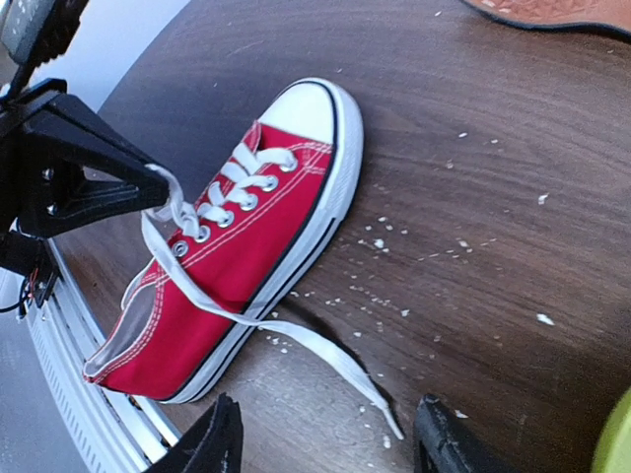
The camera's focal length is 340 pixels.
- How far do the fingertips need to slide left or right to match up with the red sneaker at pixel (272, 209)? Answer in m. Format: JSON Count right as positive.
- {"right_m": -0.028}
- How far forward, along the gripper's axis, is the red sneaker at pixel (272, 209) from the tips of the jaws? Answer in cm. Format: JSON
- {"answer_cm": 10.9}
